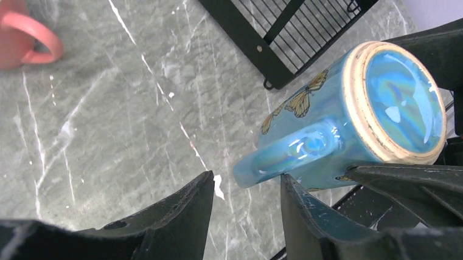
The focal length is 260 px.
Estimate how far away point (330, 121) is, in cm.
14.4
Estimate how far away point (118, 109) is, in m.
0.311
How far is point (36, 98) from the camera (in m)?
0.279
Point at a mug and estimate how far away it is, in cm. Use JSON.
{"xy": [364, 115], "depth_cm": 13.5}
